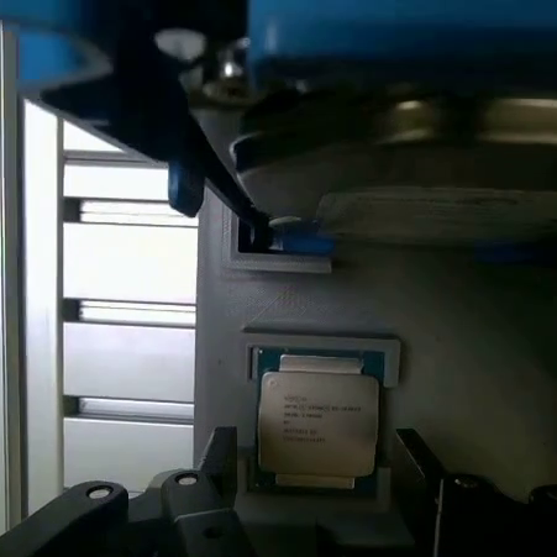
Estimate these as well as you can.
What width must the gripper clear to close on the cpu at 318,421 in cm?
4.2

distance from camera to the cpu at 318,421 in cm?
17.0

